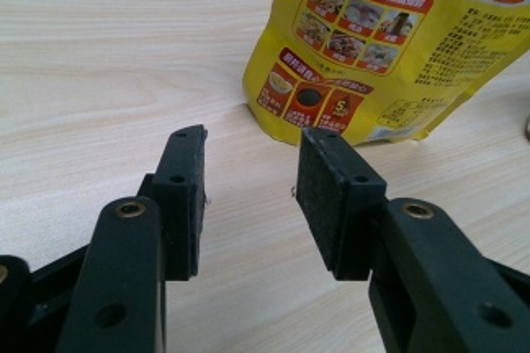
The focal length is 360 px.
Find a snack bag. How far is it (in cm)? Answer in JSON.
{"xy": [393, 33], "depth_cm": 15.0}
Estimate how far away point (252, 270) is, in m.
0.152
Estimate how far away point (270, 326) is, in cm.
14.0
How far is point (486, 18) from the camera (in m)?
0.144
